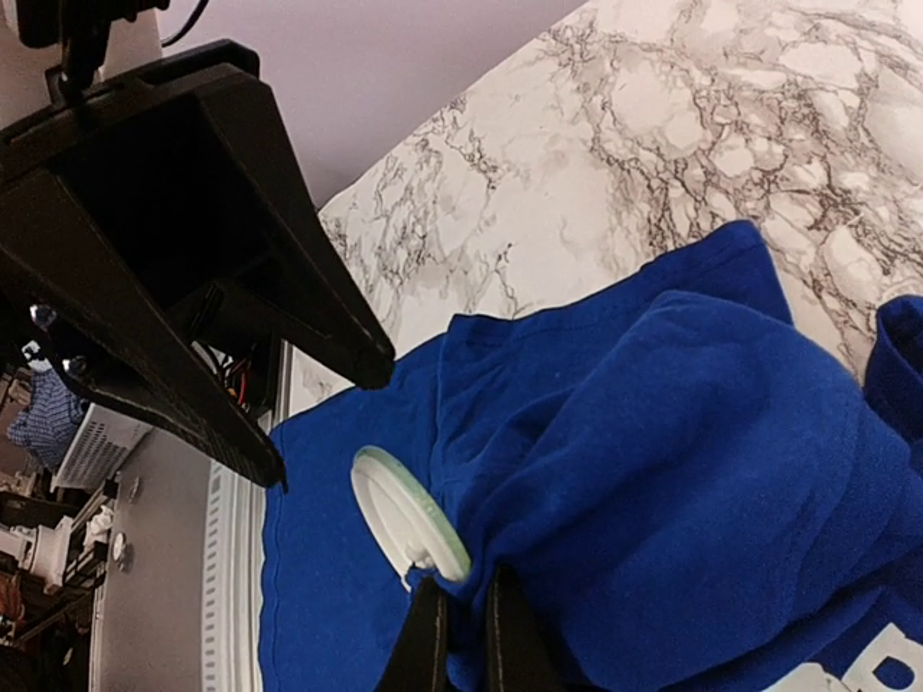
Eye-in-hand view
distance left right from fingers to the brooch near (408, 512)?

Left by 0.9 centimetres.

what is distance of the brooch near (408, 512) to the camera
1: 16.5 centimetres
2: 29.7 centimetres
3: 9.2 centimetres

3

